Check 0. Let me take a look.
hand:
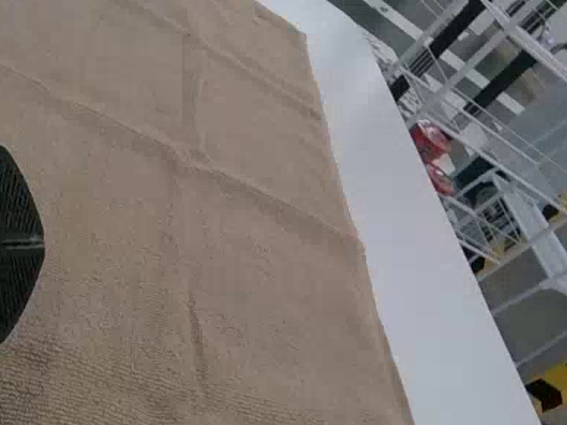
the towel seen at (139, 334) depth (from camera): 28 cm
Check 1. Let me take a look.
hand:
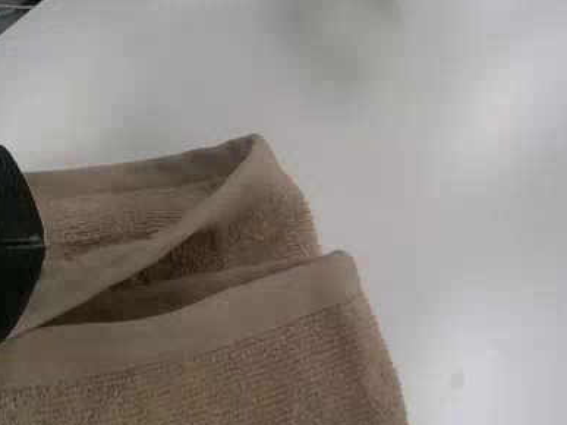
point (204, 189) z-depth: 26 cm
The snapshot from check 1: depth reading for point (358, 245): 33 cm
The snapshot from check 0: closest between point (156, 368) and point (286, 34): Point (156, 368)
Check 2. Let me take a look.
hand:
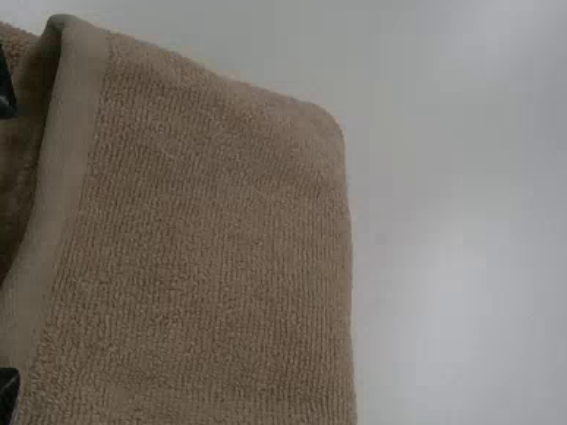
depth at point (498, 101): 43 cm
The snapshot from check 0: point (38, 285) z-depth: 26 cm
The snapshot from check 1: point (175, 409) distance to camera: 21 cm
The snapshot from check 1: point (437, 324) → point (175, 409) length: 17 cm
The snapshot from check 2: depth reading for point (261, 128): 25 cm
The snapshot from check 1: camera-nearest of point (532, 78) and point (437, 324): Point (437, 324)
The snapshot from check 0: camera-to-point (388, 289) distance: 48 cm
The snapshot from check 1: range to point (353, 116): 39 cm
